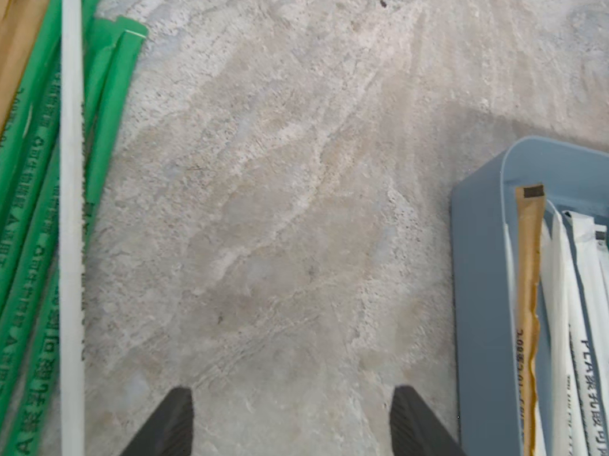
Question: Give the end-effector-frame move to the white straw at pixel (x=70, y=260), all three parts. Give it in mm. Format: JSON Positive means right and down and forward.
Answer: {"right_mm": -81, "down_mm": -2, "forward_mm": 49}

